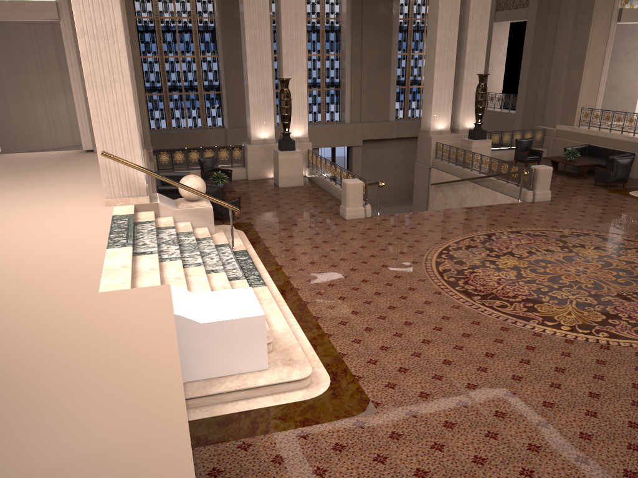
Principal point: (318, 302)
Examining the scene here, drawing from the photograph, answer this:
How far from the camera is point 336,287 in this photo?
8.59 m

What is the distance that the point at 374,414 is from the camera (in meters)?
5.53

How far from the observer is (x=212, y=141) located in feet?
72.0

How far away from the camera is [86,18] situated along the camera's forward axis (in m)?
8.40

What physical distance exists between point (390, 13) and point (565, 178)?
1118cm

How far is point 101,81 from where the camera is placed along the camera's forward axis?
8.78 meters

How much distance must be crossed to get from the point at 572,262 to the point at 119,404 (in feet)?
26.6

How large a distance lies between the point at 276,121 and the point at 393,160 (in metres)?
5.78

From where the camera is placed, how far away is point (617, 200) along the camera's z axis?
1348 cm

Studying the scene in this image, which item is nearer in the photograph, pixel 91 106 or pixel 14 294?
pixel 14 294

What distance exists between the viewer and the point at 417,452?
16.4ft

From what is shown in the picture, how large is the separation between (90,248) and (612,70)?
23.9 metres

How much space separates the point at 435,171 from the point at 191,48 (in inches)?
433

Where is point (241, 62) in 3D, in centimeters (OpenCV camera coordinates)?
(-302, -932, 2136)

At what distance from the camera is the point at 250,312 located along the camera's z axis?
5.85m

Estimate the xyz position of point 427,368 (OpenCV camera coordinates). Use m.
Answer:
(1.25, 0.77, 6.32)

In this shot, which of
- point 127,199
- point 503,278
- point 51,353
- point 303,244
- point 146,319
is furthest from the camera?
point 303,244

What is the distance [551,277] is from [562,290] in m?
0.54

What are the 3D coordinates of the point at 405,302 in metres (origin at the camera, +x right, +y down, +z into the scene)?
(1.27, 0.01, 8.02)

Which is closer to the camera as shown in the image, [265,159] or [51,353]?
[51,353]

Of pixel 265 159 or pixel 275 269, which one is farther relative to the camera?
pixel 265 159

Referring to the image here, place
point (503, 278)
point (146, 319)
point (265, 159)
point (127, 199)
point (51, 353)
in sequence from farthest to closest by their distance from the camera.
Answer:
point (265, 159) → point (127, 199) → point (503, 278) → point (146, 319) → point (51, 353)

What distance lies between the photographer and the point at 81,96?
569 inches
